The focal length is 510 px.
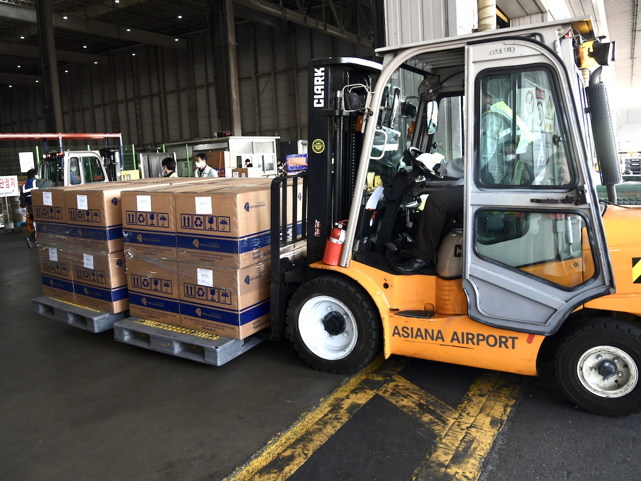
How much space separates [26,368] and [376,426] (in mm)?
3105

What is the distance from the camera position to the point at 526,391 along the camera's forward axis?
11.5 ft

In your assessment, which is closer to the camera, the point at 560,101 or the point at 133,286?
the point at 560,101

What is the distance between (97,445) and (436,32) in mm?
5947

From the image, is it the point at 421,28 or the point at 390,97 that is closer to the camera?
the point at 390,97

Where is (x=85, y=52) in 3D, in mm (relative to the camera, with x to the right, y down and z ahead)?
(-14911, -11910, 32021)

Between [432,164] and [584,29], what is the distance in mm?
1296

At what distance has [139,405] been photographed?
353 centimetres

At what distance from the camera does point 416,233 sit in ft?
11.7

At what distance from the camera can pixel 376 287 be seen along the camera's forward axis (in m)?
3.59

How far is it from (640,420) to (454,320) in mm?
1218

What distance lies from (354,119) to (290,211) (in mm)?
1036

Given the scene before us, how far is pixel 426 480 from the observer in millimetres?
2585

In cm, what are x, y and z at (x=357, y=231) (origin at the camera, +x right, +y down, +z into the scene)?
(27, -7, 376)

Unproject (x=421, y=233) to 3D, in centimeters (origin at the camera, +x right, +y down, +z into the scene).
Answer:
(69, -5, 350)

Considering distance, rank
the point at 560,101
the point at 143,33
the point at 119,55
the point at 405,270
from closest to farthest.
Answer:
the point at 560,101 < the point at 405,270 < the point at 143,33 < the point at 119,55

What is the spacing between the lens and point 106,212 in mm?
4596

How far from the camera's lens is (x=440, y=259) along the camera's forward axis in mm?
3479

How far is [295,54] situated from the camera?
81.7 ft

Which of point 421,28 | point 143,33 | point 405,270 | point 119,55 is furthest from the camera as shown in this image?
point 119,55

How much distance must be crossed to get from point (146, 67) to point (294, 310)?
30.8m

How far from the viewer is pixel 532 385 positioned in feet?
11.8
